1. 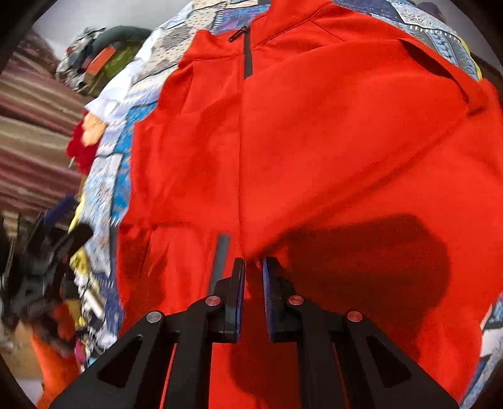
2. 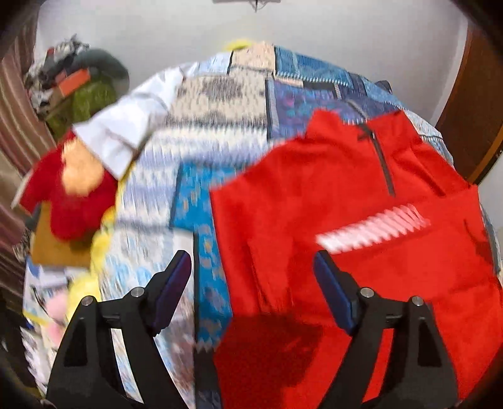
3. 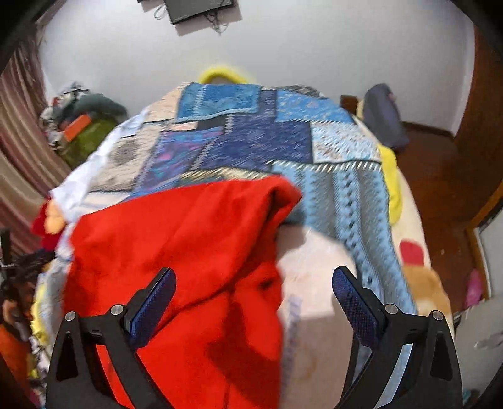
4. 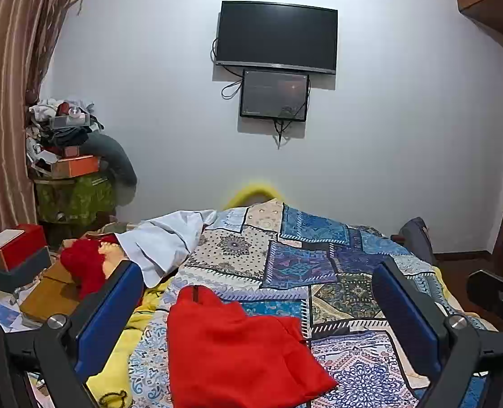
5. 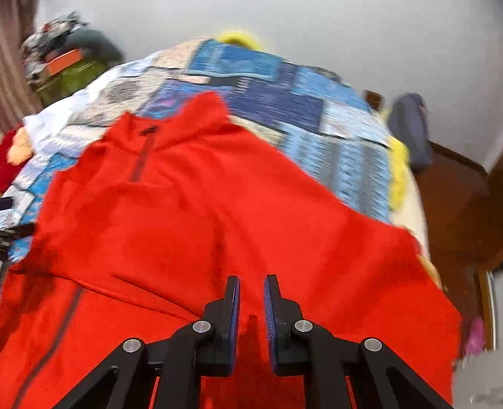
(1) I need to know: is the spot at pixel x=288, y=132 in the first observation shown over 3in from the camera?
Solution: yep
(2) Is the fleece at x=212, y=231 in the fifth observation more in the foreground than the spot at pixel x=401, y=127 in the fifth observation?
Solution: yep
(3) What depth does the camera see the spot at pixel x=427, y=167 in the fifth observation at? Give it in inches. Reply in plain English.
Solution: About 42.9in from the camera.
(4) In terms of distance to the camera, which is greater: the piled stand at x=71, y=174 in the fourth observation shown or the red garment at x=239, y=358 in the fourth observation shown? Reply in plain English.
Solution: The piled stand is farther.
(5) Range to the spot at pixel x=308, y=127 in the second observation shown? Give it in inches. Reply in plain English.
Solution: 11.0in or so.
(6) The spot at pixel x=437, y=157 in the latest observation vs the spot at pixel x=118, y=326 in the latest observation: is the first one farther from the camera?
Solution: yep
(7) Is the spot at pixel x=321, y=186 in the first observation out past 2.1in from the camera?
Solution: yep
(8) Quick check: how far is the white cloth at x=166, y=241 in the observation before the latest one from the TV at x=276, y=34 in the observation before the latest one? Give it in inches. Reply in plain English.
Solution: Around 54.1in.
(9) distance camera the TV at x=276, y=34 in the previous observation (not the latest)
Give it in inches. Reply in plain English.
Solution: 57.7in or so.
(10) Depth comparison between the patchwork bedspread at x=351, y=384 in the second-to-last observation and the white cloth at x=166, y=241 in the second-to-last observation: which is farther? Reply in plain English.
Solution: That's the white cloth.
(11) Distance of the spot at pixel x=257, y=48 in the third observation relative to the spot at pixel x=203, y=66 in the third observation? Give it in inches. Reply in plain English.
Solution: Around 14.9in.
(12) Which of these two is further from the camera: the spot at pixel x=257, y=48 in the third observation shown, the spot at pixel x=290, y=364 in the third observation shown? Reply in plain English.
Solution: The spot at pixel x=257, y=48 in the third observation shown is the more distant one.
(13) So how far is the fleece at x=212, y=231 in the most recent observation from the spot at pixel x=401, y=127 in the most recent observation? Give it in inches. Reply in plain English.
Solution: My estimate is 53.2in.
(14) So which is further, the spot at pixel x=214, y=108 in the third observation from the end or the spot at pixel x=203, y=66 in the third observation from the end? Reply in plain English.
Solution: Probably the spot at pixel x=203, y=66 in the third observation from the end.
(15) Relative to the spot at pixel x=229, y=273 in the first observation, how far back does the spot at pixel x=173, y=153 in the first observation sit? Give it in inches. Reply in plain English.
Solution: It's 4.9in farther away.
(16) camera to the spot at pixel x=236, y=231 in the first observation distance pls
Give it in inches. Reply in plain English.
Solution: Roughly 6.0in from the viewpoint.
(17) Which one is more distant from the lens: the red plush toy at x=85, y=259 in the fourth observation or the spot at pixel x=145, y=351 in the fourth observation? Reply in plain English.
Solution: Farther: the red plush toy at x=85, y=259 in the fourth observation
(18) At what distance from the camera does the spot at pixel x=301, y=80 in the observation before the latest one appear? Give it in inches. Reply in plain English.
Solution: Roughly 60.5in.
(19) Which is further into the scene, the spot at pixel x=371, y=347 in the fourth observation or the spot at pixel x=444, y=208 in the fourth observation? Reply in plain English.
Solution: The more distant is the spot at pixel x=444, y=208 in the fourth observation.
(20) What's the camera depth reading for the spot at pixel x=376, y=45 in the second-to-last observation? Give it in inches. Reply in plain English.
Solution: About 58.6in.
